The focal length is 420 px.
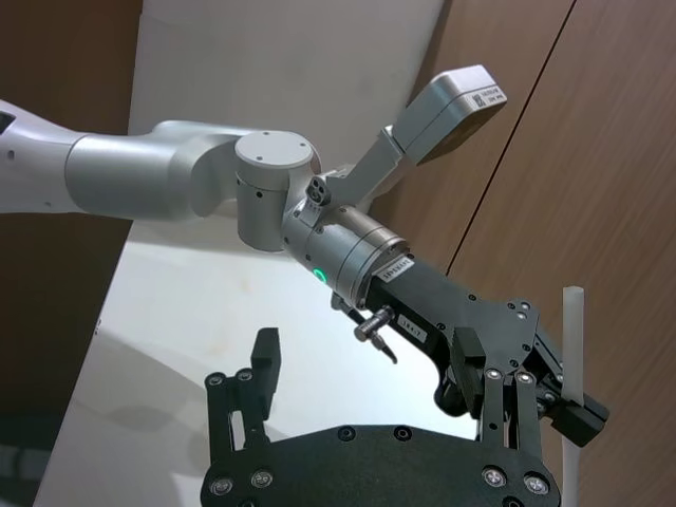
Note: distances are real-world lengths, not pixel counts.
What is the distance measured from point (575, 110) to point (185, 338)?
1.838 ft

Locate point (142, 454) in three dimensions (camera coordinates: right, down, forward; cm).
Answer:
(-18.2, 18.7, 38.3)

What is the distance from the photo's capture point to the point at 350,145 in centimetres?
87.8

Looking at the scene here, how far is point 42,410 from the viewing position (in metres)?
1.069

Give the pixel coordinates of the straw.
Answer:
(573, 338)

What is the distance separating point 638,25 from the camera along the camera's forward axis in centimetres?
43.7

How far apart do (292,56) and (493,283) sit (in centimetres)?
53.3

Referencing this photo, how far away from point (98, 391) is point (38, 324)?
657 mm

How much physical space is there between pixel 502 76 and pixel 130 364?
0.636 meters

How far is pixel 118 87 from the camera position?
0.722 m

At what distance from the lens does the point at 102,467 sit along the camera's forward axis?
1.183ft

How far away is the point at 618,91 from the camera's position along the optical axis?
451mm

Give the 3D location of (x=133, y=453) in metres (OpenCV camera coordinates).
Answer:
(-0.189, 0.186, 0.381)

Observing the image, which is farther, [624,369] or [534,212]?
[534,212]

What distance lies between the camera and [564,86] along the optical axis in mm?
516

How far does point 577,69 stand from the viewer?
502 mm

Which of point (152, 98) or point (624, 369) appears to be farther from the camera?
point (152, 98)

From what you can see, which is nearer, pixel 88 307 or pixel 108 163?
pixel 108 163
